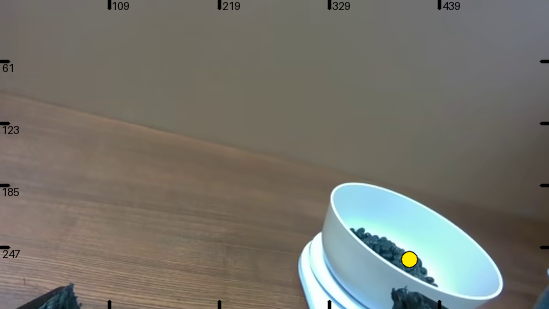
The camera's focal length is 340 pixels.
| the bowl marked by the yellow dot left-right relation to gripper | right |
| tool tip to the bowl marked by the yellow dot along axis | 22.4 centimeters |
